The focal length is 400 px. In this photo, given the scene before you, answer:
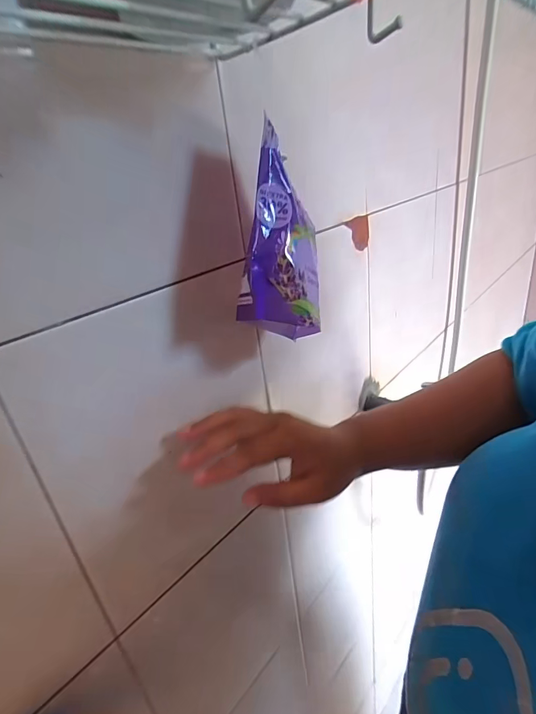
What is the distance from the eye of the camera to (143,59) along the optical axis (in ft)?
0.756

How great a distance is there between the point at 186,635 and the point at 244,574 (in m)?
0.141

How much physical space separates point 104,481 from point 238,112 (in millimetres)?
324

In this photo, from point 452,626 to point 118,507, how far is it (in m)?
0.233

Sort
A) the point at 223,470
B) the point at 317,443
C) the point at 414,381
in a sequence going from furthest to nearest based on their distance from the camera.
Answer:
the point at 414,381
the point at 317,443
the point at 223,470

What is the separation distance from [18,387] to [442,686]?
0.286 m

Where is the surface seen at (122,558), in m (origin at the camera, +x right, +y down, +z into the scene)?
(-0.113, 0.156, 0.309)

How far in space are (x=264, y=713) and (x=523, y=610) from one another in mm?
694

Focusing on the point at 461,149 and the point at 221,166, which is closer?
the point at 221,166

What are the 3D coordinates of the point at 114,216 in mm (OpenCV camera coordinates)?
(-120, -110, 311)

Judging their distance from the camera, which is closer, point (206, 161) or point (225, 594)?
point (206, 161)

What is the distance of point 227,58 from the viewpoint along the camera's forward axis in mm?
273

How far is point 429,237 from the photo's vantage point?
0.607 m

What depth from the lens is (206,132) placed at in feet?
0.912

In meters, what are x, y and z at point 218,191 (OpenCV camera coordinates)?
(-0.039, -0.131, 0.315)

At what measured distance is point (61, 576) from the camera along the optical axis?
267mm

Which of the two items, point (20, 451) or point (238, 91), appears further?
point (238, 91)

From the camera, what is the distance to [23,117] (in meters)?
0.232

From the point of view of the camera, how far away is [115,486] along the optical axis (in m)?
0.292

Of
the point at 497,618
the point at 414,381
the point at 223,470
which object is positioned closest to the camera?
the point at 497,618

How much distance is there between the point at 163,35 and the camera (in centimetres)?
21.7

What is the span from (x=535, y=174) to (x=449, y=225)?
603 millimetres

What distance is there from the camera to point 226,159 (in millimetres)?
295
